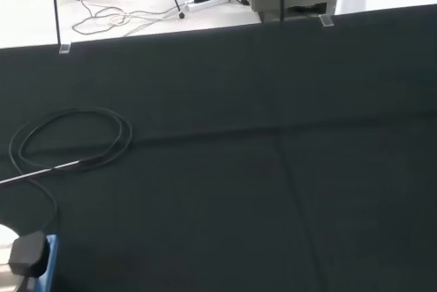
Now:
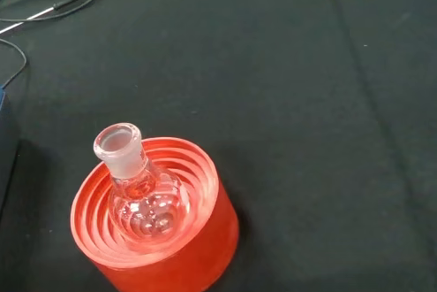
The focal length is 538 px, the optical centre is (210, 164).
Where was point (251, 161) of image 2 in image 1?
out of view
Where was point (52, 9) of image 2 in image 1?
[77, 162]
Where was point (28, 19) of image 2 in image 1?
[56, 167]
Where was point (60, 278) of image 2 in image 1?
out of view
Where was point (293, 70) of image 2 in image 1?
[268, 251]
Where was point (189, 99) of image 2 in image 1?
[193, 261]
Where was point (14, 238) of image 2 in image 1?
out of view
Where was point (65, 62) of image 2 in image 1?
[91, 212]
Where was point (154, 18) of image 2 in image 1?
[162, 187]
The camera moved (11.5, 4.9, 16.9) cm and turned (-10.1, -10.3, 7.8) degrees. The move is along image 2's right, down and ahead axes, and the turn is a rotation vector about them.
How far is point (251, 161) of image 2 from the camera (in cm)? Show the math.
In image 1: out of view, so can't triangulate
Estimated depth ≈ 38.2 cm
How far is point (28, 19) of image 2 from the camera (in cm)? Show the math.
In image 1: (56, 167)
Lens distortion: small
Without the rotation = (56, 167) rotated by (10.1, 10.3, -7.8) degrees = (151, 87)
Parallax in x = 151 - 28 = 123 px
Pixels from centre = 151 - 210 = -59 px
Depth = (focal length × move right - pixels from centre × move ahead) / parallax = (538 × 11.5 - (-59) × 16.9) / 123 = (6187 - (-997.1)) / 123 = 7184.1 / 123 = 58.4 cm
